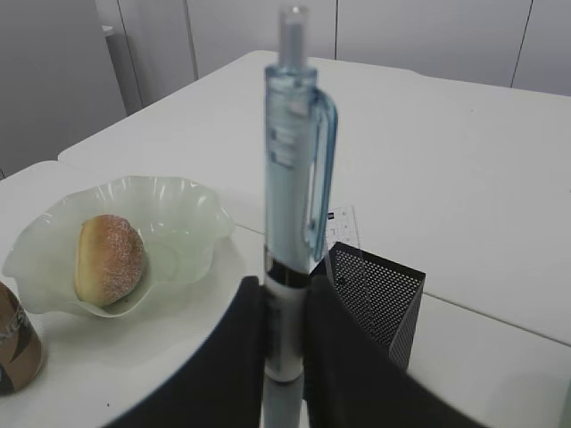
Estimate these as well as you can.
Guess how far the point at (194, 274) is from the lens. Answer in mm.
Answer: 467 millimeters
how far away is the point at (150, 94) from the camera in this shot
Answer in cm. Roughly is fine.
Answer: 160 centimeters
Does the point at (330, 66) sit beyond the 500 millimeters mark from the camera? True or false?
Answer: True
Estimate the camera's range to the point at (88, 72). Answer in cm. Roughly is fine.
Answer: 134 centimeters
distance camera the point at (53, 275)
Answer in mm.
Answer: 453 millimeters
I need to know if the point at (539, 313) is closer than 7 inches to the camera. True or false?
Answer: False
